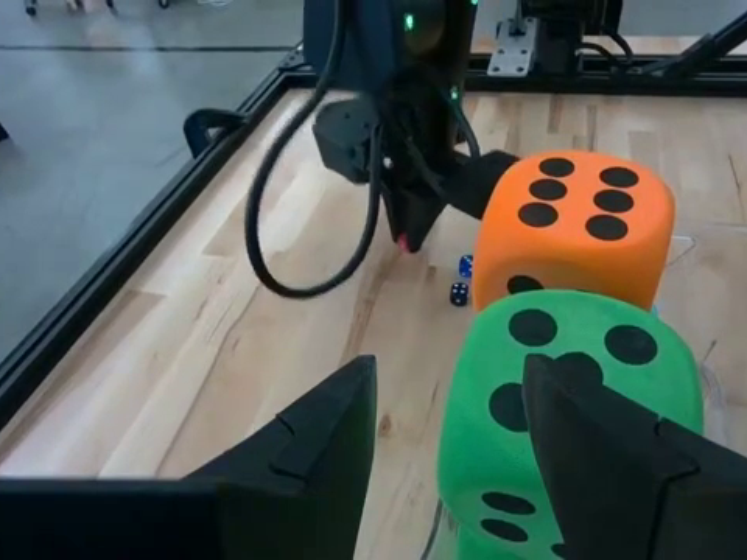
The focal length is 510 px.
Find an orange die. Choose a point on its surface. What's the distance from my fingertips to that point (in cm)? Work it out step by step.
Where the fingertips would meet: at (454, 372), depth ≈ 11.0 cm
Orange die: at (578, 218), depth ≈ 21.5 cm
Forward = object depth - fingertip depth = 21.5 - 11.0 = 10.5 cm
Right of the fingertips ≈ 6.3 cm
Down from the fingertips ≈ -4.7 cm
Straight-line distance = √(forward² + right² + down²) = √(10.5² + 6.3² + (-4.7)²) = 13.1 cm
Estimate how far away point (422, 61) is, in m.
0.305
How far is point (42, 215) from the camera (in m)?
2.252
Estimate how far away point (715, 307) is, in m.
0.379
